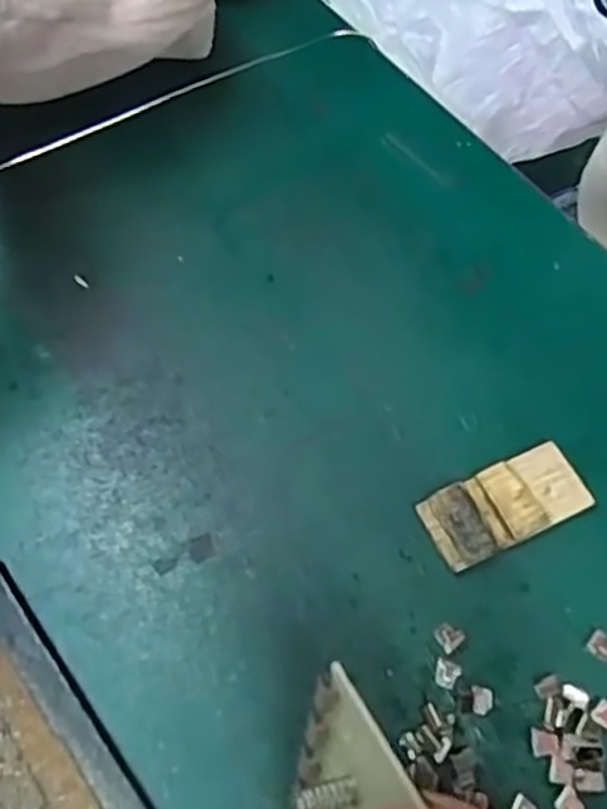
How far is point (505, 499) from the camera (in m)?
0.192
